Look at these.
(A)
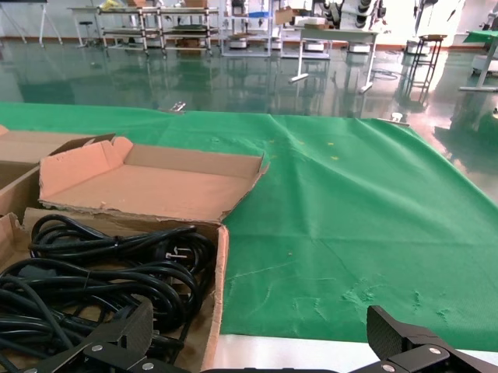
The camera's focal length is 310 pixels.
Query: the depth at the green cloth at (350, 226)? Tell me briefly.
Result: It's roughly 1.2 feet from the lens.
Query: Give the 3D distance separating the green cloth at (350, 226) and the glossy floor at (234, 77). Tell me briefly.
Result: They're about 11.3 feet apart.
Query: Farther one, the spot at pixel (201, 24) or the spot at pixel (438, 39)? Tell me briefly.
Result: Looks like the spot at pixel (201, 24).
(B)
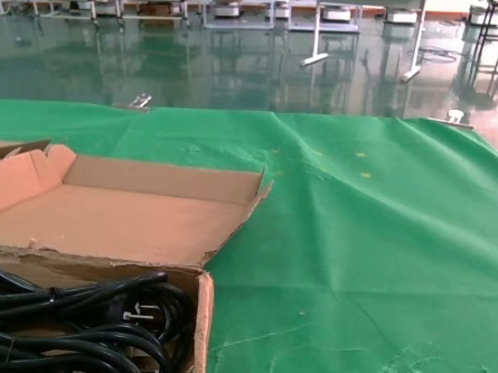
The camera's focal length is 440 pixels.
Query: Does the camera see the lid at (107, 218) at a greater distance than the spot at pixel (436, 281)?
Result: yes
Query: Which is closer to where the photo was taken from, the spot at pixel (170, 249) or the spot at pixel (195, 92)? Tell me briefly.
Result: Pretty sure it's the spot at pixel (170, 249).
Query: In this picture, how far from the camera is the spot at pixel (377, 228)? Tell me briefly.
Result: Somewhere near 1.4 feet.
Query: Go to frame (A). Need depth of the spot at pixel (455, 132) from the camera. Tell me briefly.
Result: Close to 7.5 feet.
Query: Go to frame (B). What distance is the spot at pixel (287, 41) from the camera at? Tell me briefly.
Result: I'd estimate 13.2 feet.
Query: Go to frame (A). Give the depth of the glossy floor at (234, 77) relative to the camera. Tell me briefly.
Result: It's 11.6 feet away.
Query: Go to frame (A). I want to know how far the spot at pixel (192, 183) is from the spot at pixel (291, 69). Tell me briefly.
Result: Straight line: 12.1 feet.
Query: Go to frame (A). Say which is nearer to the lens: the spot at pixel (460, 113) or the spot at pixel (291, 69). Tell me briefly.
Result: The spot at pixel (460, 113), it seems.
